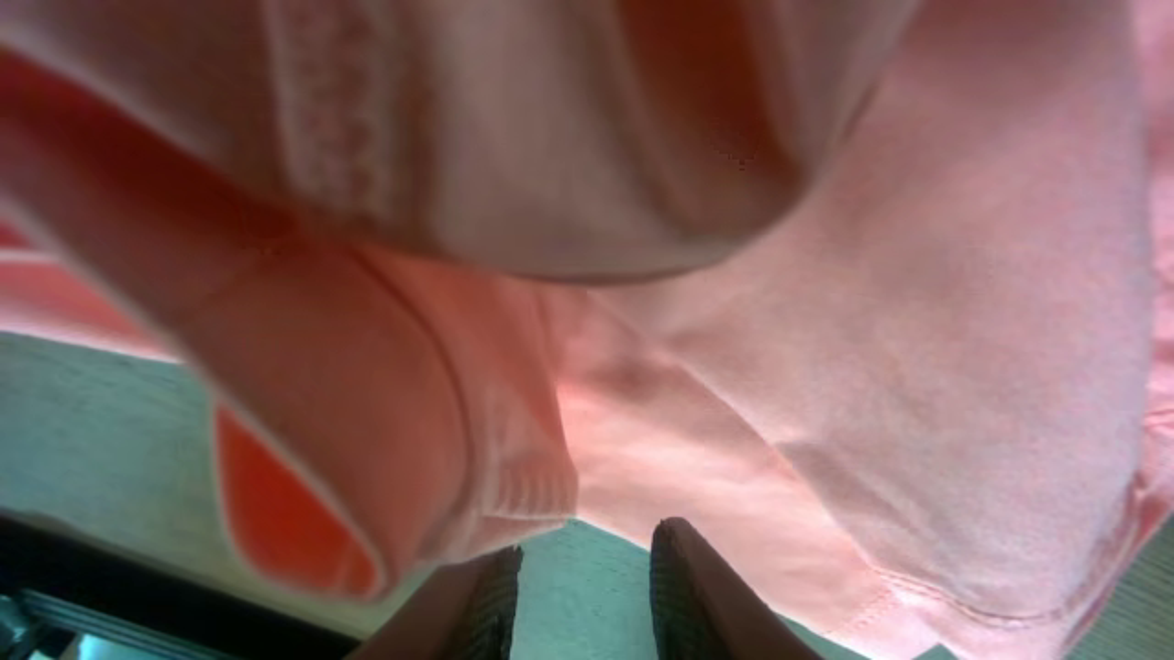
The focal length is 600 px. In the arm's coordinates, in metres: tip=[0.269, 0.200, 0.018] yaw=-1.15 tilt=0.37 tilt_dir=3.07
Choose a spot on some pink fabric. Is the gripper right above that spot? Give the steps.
Pink fabric: pixel (694, 385)
Where the gripper would land: (603, 436)
Offset right in the image ~ 0.015 m
Offset up in the image ~ 0.015 m
Image right, in the arm's axes = (cos(yaw), sin(yaw)) = (cos(-1.15), sin(-1.15)) = (0.408, -0.913)
Image up, in the arm's axes = (-sin(yaw), cos(yaw)) = (0.913, 0.408)
Move = offset right * image right + offset up * image up = 0.015 * (0.408, -0.913) + 0.015 * (0.913, 0.408) = (0.020, -0.008) m
New position = tip + move = (0.269, 0.200) + (0.020, -0.008) = (0.289, 0.192) m
Length of the move = sqrt(0.020**2 + (-0.008)**2) = 0.022 m
Lined up (within 0.02 m)? 0.022 >= 0.02, so no
